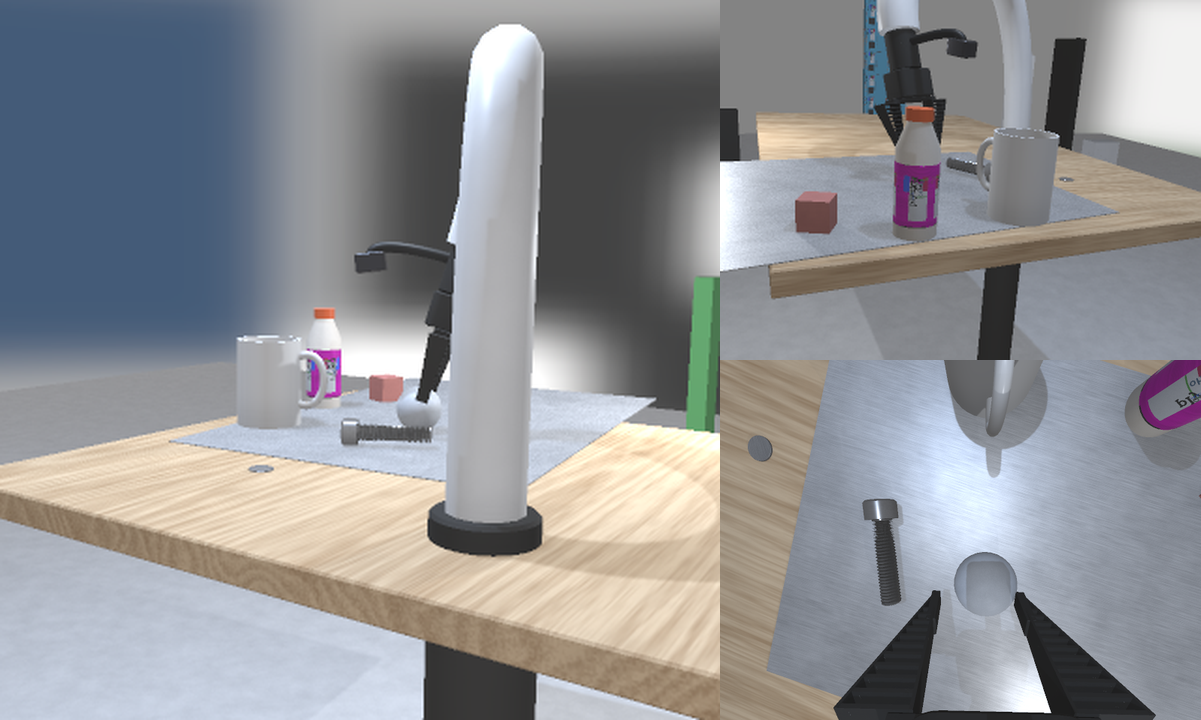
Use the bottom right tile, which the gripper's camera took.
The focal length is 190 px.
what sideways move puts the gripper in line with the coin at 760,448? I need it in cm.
22.6 centimeters to the left
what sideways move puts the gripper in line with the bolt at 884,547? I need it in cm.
8.7 centimeters to the left
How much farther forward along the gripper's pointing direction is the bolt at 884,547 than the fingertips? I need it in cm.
3.5 centimeters
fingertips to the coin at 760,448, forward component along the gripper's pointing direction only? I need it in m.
0.089 meters
